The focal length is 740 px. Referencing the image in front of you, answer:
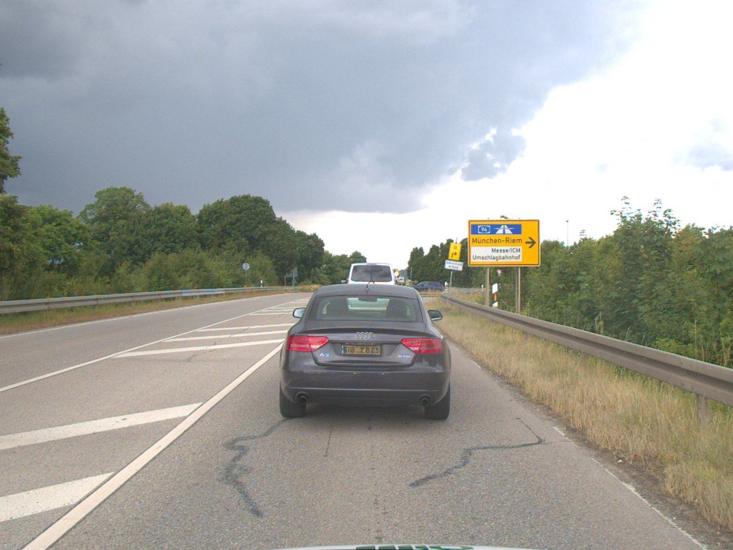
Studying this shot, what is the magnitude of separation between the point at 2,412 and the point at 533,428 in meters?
5.67

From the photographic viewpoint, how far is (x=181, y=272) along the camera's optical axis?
4852 centimetres

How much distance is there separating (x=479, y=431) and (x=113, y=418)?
3822mm

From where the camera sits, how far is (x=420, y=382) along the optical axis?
695 centimetres

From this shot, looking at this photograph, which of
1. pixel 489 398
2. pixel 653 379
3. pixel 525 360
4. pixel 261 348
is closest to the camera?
pixel 653 379

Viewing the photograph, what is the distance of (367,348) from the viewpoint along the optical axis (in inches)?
280

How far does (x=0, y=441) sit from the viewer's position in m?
6.72

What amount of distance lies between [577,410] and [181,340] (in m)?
11.3

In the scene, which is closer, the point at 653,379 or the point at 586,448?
the point at 586,448

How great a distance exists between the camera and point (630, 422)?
686cm

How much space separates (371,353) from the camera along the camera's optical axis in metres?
7.11

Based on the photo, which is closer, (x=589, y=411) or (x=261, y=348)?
(x=589, y=411)

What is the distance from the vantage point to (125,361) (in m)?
12.7

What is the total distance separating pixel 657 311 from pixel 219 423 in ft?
28.1

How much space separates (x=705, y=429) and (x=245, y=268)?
5798 cm

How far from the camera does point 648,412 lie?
22.4ft

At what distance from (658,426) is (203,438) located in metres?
4.16

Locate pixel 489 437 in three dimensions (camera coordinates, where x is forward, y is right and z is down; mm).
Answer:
(6974, 1166, 1460)

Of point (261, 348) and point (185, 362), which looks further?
point (261, 348)

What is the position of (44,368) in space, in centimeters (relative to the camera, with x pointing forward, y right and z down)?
(1173, -507, 140)

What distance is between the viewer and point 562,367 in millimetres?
10253

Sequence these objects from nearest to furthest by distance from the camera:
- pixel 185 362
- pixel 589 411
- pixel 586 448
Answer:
pixel 586 448 → pixel 589 411 → pixel 185 362

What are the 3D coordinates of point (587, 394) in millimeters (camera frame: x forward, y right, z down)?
(8348, 2496, 1286)
